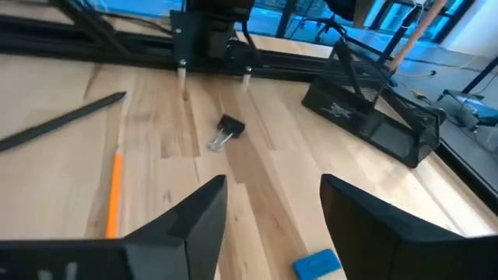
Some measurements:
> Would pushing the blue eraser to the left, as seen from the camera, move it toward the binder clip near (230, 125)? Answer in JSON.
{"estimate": "yes"}
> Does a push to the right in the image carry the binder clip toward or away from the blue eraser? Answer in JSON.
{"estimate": "toward"}
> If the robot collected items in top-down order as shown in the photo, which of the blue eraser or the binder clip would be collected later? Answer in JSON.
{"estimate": "the blue eraser"}
